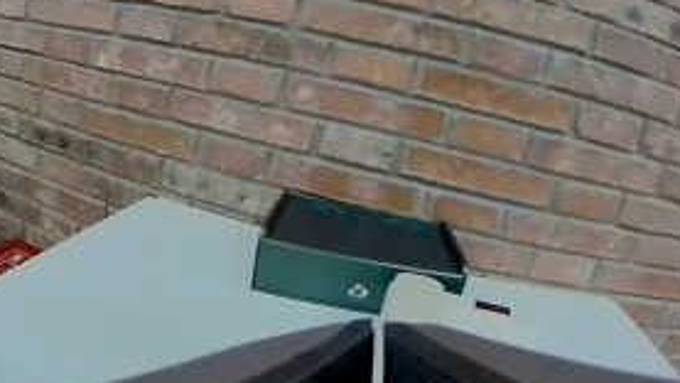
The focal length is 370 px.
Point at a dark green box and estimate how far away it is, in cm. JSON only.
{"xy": [325, 251], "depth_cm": 40.7}
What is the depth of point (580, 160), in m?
0.52
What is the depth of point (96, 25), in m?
0.54
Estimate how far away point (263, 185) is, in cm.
55.9
